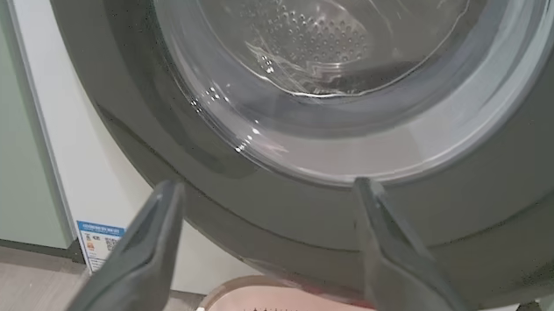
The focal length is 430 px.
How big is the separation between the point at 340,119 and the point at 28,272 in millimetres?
582

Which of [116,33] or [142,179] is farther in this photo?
[142,179]

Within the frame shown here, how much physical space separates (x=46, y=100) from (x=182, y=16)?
0.621 ft

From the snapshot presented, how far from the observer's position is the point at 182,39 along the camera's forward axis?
42.9cm

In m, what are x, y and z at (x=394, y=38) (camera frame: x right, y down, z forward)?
(0.114, -0.114, 0.413)

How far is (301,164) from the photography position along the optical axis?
1.498 ft

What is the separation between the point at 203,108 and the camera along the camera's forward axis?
0.448 m

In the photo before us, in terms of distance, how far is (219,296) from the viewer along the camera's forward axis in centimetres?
50.8

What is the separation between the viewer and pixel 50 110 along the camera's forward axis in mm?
487

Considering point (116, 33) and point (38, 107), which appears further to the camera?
point (38, 107)

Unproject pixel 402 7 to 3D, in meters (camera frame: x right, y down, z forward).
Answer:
(0.116, -0.137, 0.393)

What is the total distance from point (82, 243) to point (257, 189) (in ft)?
1.018

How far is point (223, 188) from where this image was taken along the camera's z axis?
466 millimetres

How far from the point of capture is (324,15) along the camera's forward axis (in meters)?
0.414

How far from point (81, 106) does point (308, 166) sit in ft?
0.843

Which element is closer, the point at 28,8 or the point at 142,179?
the point at 28,8

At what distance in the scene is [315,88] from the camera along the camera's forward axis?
1.499ft

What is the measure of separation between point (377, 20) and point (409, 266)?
0.366m

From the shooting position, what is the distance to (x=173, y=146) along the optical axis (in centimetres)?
45.1

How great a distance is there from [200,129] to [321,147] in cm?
12.9

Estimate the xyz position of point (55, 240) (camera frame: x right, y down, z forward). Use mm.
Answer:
(-318, 122, 627)
